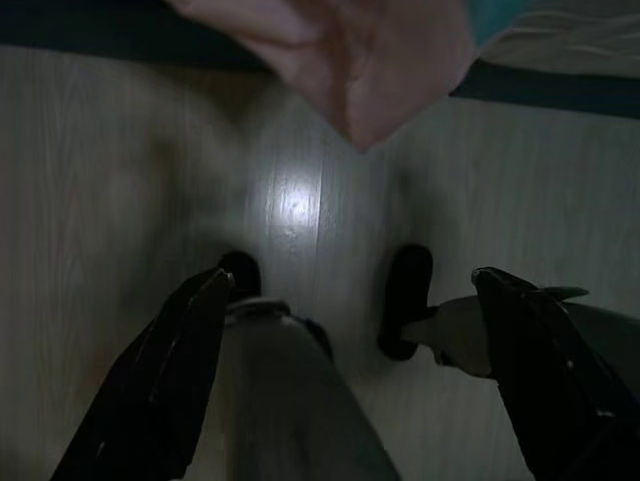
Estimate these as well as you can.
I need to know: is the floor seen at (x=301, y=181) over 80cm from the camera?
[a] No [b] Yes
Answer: a
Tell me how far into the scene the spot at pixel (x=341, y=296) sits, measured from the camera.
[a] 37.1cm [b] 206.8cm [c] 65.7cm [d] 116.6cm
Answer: c
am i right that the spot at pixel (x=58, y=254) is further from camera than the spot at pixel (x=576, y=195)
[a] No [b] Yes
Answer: a
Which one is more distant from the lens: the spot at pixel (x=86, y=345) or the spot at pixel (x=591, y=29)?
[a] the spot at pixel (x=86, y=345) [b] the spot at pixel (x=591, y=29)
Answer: a
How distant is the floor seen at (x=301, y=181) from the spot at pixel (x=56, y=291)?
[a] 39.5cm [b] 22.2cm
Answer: a
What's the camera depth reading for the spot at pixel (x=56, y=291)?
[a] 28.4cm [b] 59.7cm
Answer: b
